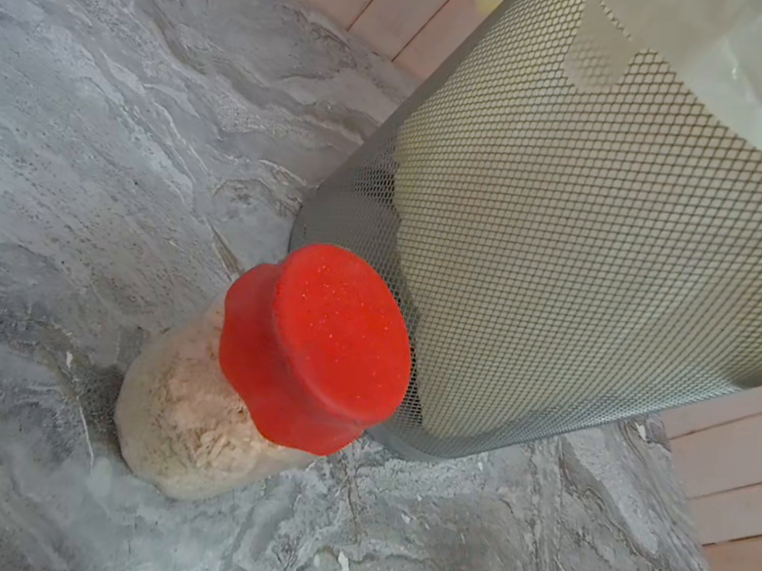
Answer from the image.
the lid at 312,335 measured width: 7 centimetres.
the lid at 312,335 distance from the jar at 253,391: 3 centimetres.
